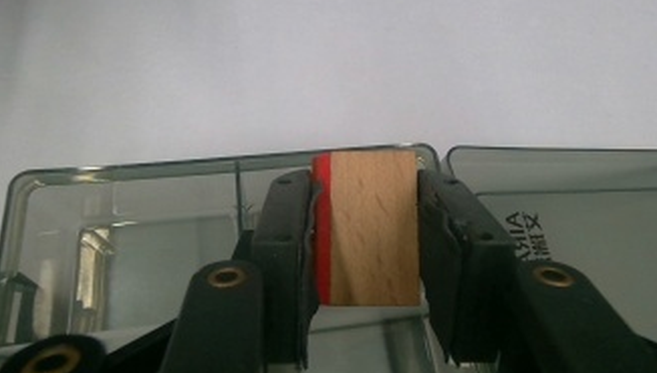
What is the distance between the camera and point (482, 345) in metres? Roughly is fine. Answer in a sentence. By my estimate, point (482, 345) is 0.07 metres from the camera.
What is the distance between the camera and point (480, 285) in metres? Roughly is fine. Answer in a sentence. By my estimate, point (480, 285) is 0.07 metres from the camera.
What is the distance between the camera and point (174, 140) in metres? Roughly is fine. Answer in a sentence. By my estimate, point (174, 140) is 0.18 metres from the camera.
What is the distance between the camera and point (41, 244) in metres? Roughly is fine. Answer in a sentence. By my estimate, point (41, 244) is 0.16 metres from the camera.
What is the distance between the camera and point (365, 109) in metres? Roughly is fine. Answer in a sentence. By my estimate, point (365, 109) is 0.20 metres from the camera.
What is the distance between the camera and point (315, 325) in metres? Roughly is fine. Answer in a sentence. By my estimate, point (315, 325) is 0.16 metres from the camera.
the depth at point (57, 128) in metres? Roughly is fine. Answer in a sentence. Looking through the camera, point (57, 128) is about 0.18 metres away.
